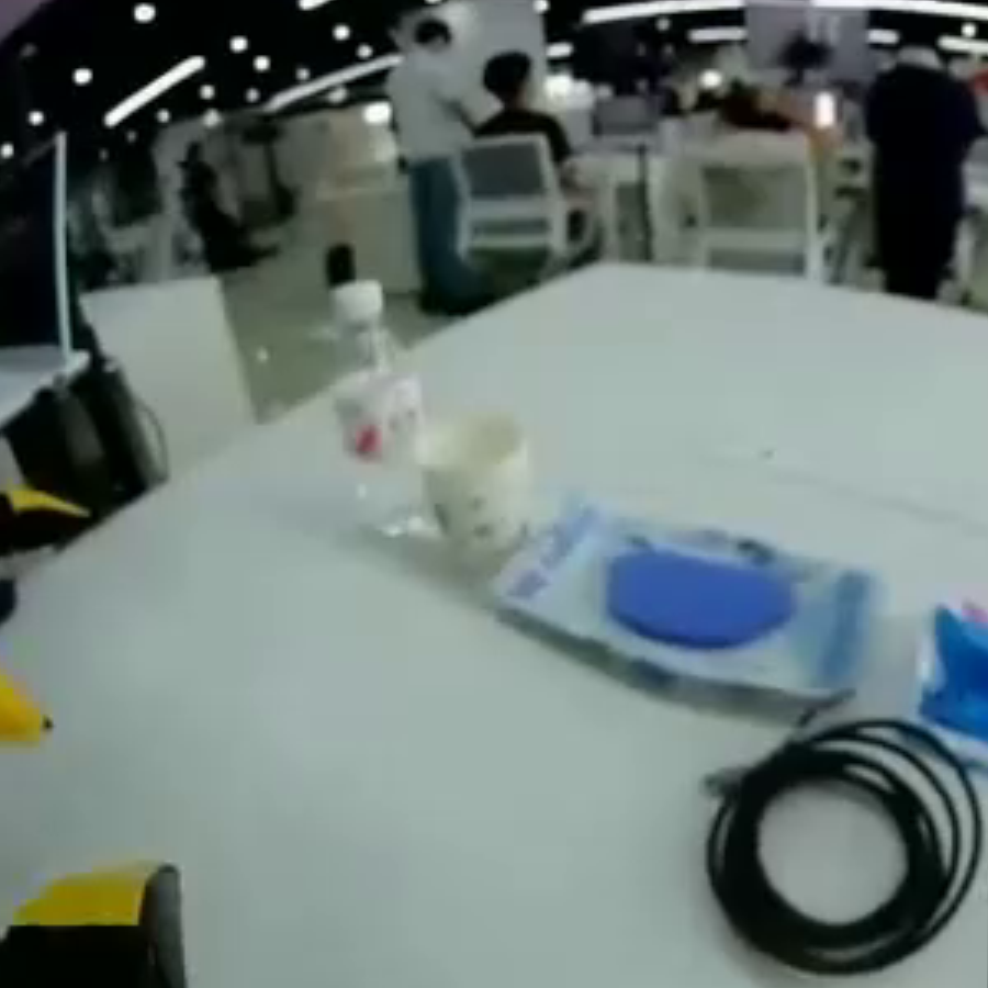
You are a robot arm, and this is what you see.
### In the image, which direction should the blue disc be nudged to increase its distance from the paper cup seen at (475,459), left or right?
Right

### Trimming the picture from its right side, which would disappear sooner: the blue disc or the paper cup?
The blue disc

